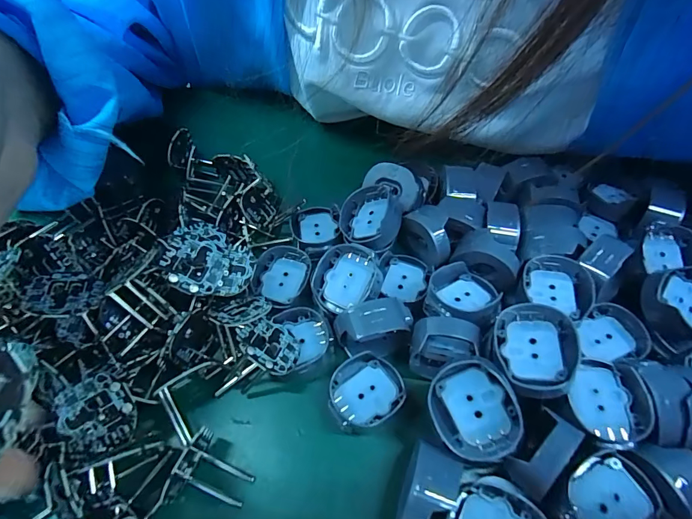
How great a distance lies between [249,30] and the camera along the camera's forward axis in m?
0.206

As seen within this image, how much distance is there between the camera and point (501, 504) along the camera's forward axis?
0.376ft

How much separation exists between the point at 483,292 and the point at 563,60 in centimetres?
9.5

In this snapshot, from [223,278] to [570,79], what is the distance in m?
0.159

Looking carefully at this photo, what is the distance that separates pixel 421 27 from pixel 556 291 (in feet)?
0.417

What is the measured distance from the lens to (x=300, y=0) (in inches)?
6.94

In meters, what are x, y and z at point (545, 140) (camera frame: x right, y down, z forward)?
(0.097, -0.058, 0.191)

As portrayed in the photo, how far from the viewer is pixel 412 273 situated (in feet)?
0.578

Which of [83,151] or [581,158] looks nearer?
[83,151]

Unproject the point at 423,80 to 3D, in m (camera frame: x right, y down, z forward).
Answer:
(0.037, -0.086, 0.189)

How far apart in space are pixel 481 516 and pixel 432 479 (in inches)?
0.70

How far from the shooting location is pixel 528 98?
0.173m

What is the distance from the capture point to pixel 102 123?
0.143m

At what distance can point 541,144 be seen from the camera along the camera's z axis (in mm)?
194

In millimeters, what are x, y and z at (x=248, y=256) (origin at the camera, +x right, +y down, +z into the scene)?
(-40, -1, 162)

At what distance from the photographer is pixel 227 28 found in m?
0.211

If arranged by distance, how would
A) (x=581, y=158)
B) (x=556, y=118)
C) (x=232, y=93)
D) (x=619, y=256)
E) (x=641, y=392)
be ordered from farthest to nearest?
(x=232, y=93) > (x=581, y=158) > (x=556, y=118) > (x=619, y=256) > (x=641, y=392)

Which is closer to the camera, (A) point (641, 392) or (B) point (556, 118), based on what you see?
(A) point (641, 392)

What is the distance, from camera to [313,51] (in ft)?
0.613

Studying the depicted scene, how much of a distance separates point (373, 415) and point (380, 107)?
0.145 m

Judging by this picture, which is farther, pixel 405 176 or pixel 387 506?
pixel 405 176

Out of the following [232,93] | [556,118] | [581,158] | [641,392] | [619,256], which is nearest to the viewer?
[641,392]

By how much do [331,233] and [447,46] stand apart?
0.099m
